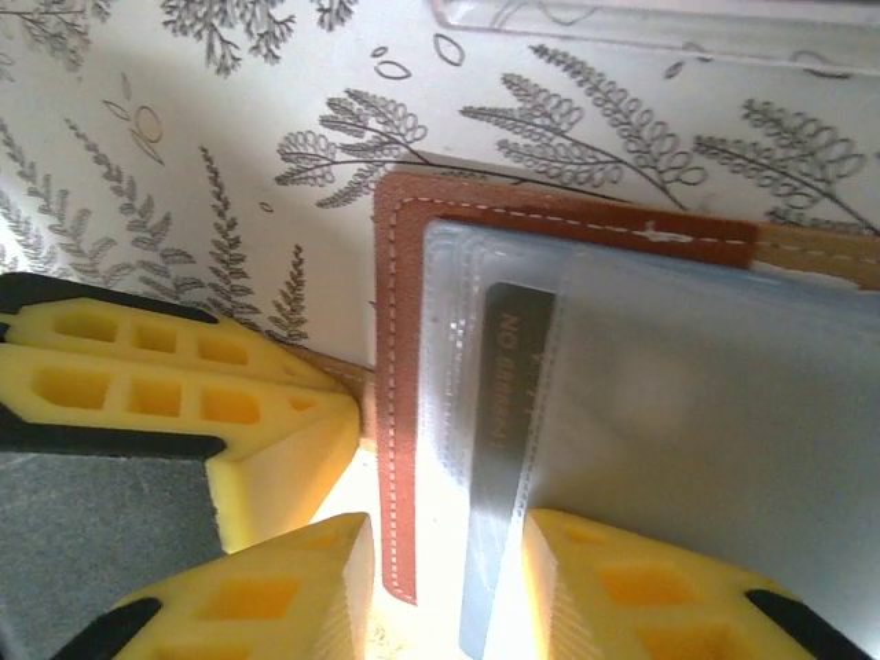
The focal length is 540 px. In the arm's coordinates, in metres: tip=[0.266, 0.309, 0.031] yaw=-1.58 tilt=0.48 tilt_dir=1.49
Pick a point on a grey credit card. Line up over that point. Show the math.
Grey credit card: pixel (498, 413)
Going straight down, the gripper lands at: (480, 489)
Gap right in the image ≈ 0.003 m
Gap up in the image ≈ 0.018 m
Image right, in the arm's axes = (cos(yaw), sin(yaw)) = (cos(-1.58), sin(-1.58)) = (-0.009, -1.000)
Image up, in the arm's axes = (-sin(yaw), cos(yaw)) = (1.000, -0.009)
Move = gap right * image right + gap up * image up = 0.003 * (-0.009, -1.000) + 0.018 * (1.000, -0.009) = (0.018, -0.003) m
New position = tip + move = (0.266, 0.309) + (0.018, -0.003) = (0.284, 0.306) m
Length of the move = sqrt(0.018^2 + (-0.003)^2) = 0.018 m
Lined up already (within 0.02 m)? 0.018 < 0.02, so yes
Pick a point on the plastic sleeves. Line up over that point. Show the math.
Plastic sleeves: pixel (688, 413)
Going straight down, the gripper lands at: (480, 489)
Gap right in the image ≈ 0.033 m
Gap up in the image ≈ 0.028 m
Image right, in the arm's axes = (cos(yaw), sin(yaw)) = (cos(-1.58), sin(-1.58)) = (-0.009, -1.000)
Image up, in the arm's axes = (-sin(yaw), cos(yaw)) = (1.000, -0.009)
Move = gap right * image right + gap up * image up = 0.033 * (-0.009, -1.000) + 0.028 * (1.000, -0.009) = (0.028, -0.033) m
New position = tip + move = (0.266, 0.309) + (0.028, -0.033) = (0.294, 0.276) m
Length of the move = sqrt(0.028^2 + (-0.033)^2) = 0.043 m
Lined up already (within 0.02 m)? 0.043 >= 0.02, so no
